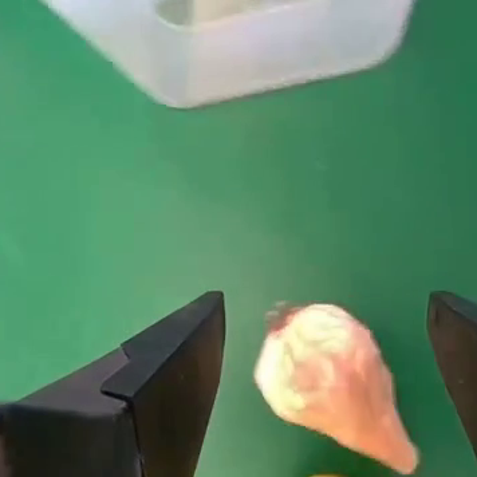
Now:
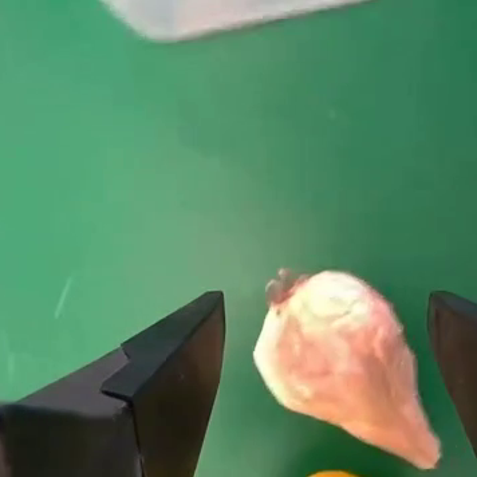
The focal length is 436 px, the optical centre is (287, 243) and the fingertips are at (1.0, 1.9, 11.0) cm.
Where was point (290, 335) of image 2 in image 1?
[284, 357]
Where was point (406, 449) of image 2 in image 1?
[387, 456]
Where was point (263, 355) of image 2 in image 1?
[261, 373]
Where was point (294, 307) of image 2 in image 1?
[288, 333]
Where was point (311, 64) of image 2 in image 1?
[304, 126]
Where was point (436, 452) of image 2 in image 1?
[414, 459]
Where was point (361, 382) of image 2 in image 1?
[345, 396]
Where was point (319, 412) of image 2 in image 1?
[309, 421]
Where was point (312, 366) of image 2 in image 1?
[303, 382]
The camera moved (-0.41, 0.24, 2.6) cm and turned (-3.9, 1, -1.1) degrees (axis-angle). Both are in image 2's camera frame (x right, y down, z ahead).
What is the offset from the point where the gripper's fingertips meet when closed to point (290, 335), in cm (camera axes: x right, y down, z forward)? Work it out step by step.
Match in image 1: (284, 357)
Lens distortion: small
Without the rotation = (284, 357) rotated by (3.9, -1, 1.1) degrees = (275, 326)
Disparity in x = 275 − 290 = -15 px
Pixels from centre = 275 − 287 = -12 px
Depth = (focal length × move right − pixels from centre × move ahead) / disparity = (436 × (-0.41) − (-12) × 2.6) / (-15) = (-178.76 − (-31.2)) / (-15) = -147.56 / (-15) = 9.8 cm
Right of the camera = (x − centre x) × depth / focal length = (290 − 287) × 9.8 / 436 = 0.1 cm
Down from the camera = (y − centre y) × depth / focal length = (335 − 243) × 9.8 / 436 = 2.1 cm
Offset = (right, down, depth) − fingertips = (0.1, 2.1, 9.8) − (1.0, 1.9, 11.0) = (-0.9, 0.2, -1.2) cm
If I closed now, would that point be between the fingertips? yes
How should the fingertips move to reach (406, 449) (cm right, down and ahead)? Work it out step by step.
Match in image 1: (387, 456)
Lens distortion: small
Without the rotation = (387, 456) rotated by (3.9, -1, 1.1) degrees = (372, 421)
Disparity in x = 372 − 406 = -34 px
Pixels from centre = 372 − 287 = 85 px
Depth = (focal length × move right − pixels from centre × move ahead) / disparity = (436 × (-0.41) − 85 × 2.6) / (-34) = (-178.76 − 221) / (-34) = -399.76 / (-34) = 11.8 cm
Right of the camera = (x − centre x) × depth / focal length = (406 − 287) × 11.8 / 436 = 3.2 cm
Down from the camera = (y − centre y) × depth / focal length = (449 − 243) × 11.8 / 436 = 5.6 cm
Offset = (right, down, depth) − fingertips = (3.2, 5.6, 11.8) − (1.0, 1.9, 11.0) = (2.2, 3.7, 0.8) cm
If I closed now, would that point be between the fingertips? no
